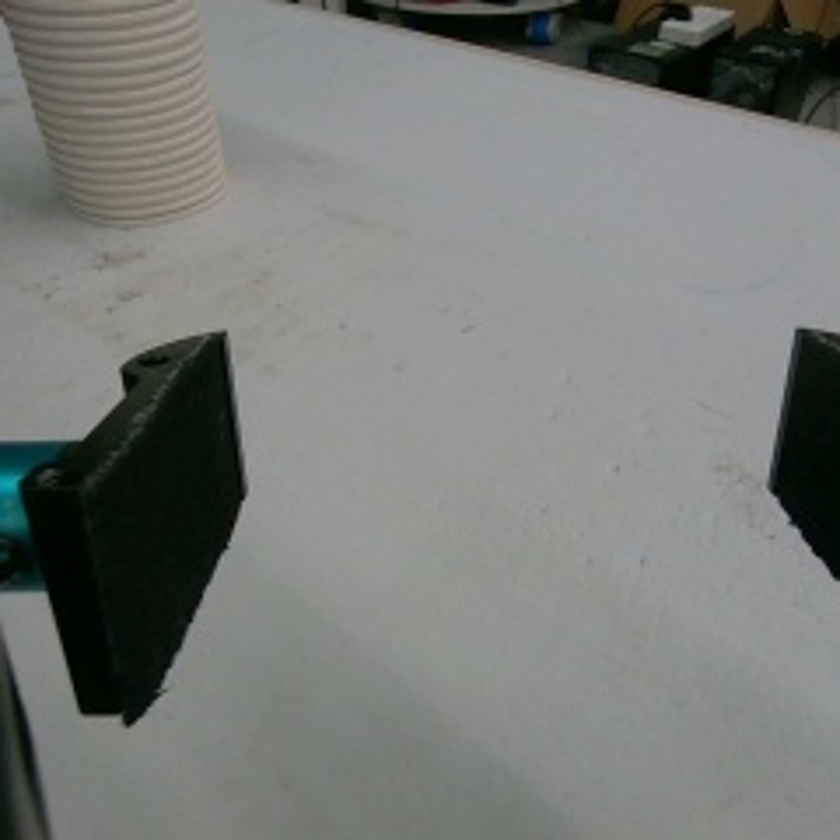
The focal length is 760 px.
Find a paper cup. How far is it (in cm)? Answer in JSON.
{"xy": [110, 61], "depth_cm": 28.5}
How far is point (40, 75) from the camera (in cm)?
29.2
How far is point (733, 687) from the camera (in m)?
0.168
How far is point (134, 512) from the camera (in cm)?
8.0
